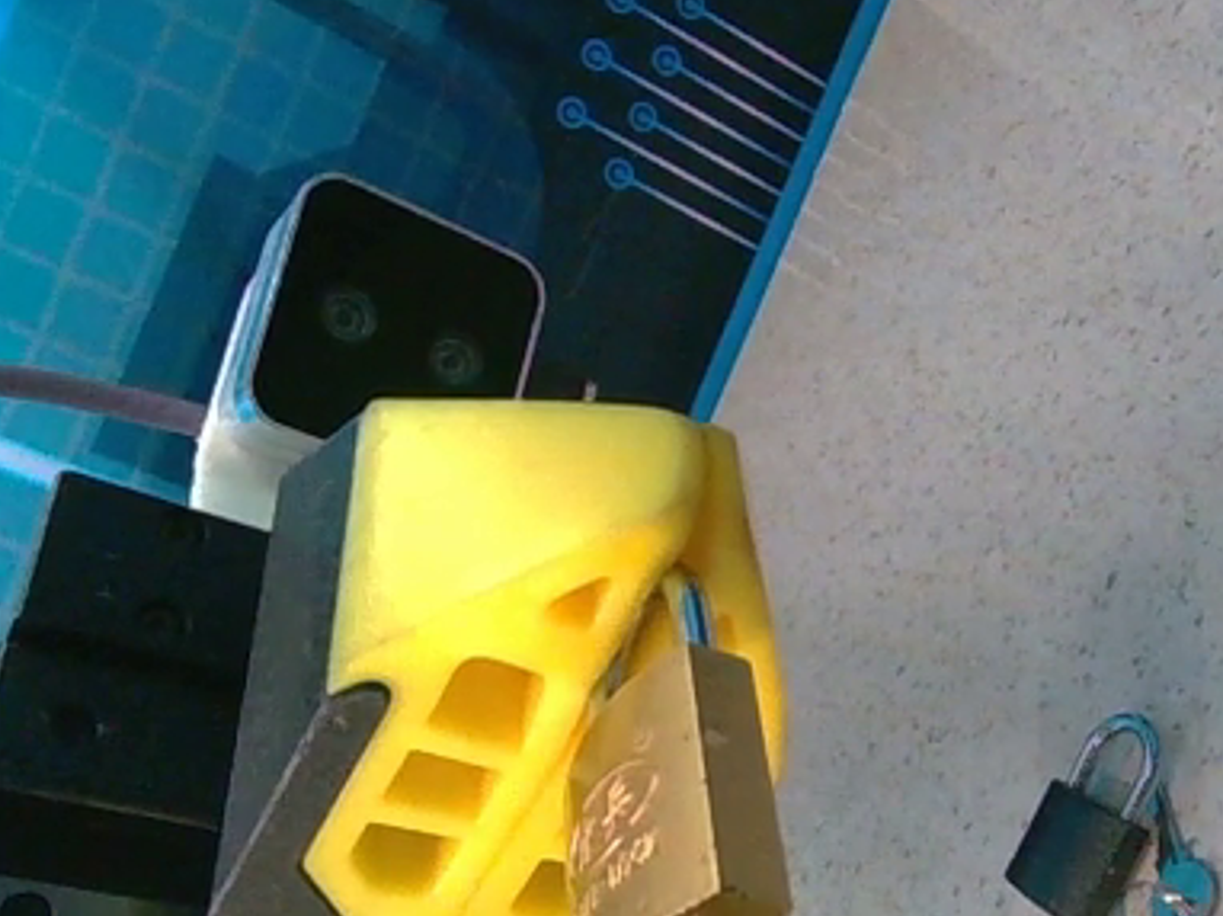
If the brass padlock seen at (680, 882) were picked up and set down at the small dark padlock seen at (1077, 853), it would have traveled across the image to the right.
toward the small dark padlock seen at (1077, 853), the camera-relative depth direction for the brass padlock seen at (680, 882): farther
